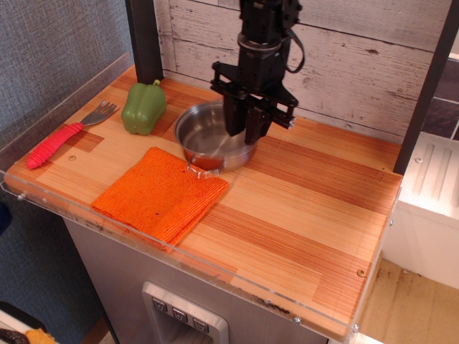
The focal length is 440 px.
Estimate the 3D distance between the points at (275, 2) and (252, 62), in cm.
5.5
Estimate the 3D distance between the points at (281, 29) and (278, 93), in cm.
6.1
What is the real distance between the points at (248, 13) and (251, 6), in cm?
0.7
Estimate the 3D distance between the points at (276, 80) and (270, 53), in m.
0.048
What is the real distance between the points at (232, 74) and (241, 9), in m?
0.068
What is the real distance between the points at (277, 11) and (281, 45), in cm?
3.9
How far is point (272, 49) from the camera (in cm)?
38.5
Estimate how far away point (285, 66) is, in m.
0.431
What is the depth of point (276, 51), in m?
0.390
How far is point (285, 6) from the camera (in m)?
0.358
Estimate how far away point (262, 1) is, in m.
0.372
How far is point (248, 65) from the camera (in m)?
0.405
